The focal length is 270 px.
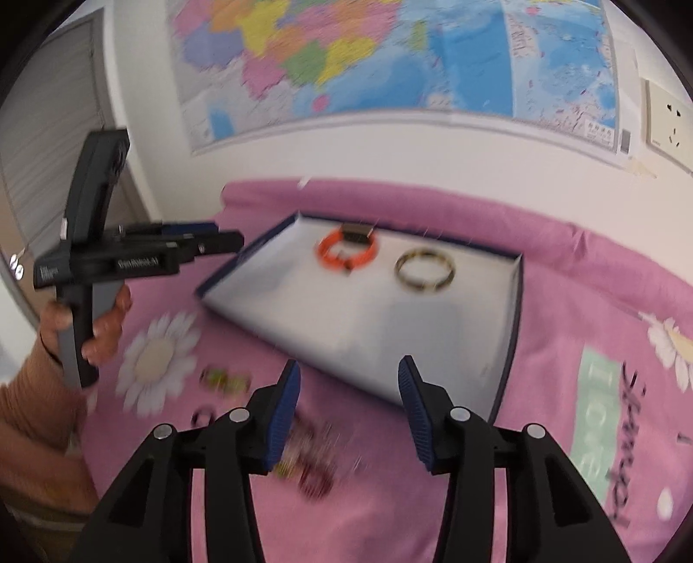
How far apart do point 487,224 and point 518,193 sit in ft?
0.198

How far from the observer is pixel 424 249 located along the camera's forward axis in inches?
11.01

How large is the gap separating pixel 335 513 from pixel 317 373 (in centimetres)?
10.7

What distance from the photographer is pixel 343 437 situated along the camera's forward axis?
159mm

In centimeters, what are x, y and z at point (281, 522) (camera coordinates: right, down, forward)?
(-4.2, 13.8, 11.7)

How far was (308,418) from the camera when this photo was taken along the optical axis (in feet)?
0.566

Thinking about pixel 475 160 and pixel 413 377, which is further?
pixel 475 160

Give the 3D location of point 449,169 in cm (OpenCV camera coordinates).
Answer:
(13.2, -17.0, 29.7)

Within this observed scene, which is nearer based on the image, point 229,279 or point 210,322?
point 210,322

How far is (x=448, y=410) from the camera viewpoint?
3.08 inches

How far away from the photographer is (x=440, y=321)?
217mm

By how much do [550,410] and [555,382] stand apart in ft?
0.081

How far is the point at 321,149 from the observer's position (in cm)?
38.6

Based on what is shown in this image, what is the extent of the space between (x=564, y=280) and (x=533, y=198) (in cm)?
11.0

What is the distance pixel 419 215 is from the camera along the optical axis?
0.340m

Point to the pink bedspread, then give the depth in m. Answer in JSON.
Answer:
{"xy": [563, 277], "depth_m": 0.217}

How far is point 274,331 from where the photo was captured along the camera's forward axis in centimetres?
23.7

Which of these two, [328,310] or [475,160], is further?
[475,160]
